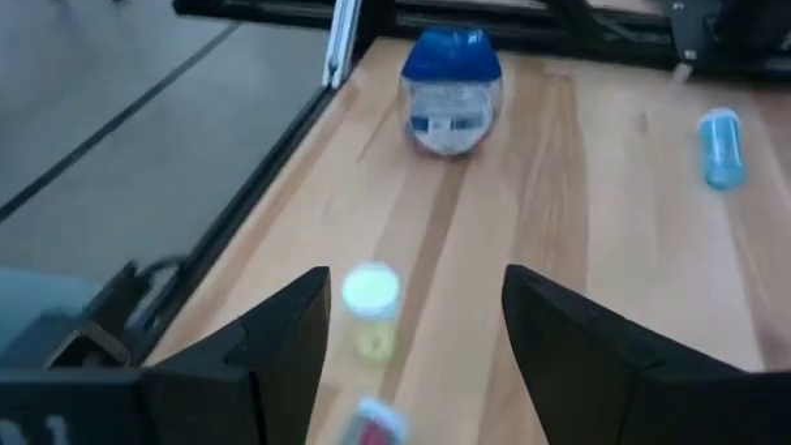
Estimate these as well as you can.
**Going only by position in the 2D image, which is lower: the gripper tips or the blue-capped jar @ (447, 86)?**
the gripper tips

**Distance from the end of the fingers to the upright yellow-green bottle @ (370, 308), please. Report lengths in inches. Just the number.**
3.2

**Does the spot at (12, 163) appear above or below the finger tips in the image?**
above

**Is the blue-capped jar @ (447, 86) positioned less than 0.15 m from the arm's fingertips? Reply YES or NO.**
NO

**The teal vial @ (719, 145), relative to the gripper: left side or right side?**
right

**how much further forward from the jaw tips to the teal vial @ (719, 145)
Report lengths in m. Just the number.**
0.211

